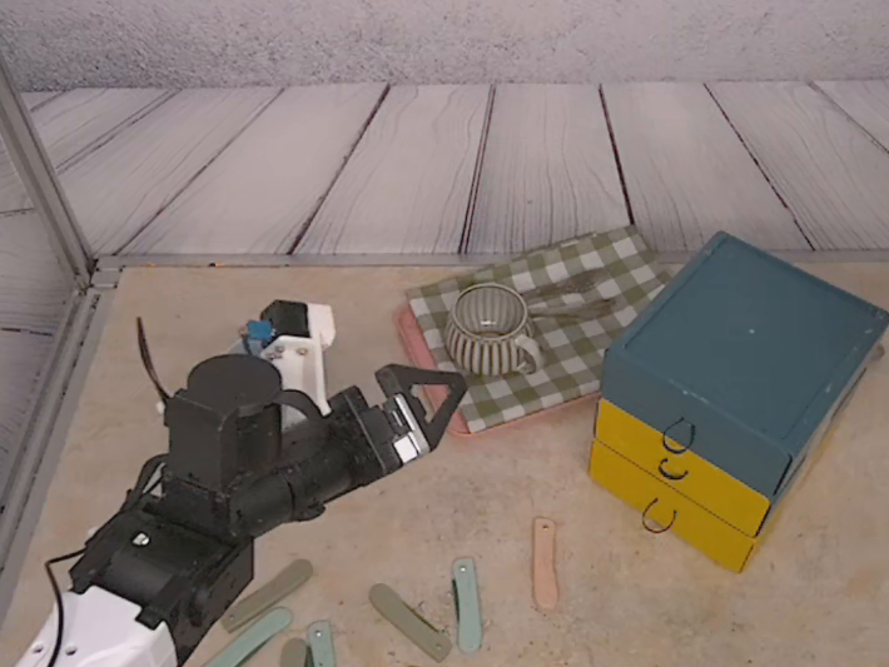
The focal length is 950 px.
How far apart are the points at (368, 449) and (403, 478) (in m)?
0.392
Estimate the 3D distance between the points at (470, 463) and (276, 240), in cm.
43.4
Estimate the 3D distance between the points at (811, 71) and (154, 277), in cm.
84.7
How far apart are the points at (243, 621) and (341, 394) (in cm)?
38.4
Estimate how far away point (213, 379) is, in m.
0.568
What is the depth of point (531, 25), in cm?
102.9
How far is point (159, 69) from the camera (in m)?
1.062
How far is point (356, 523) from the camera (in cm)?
99.2
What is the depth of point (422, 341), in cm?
113.3
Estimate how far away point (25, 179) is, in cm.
113.3
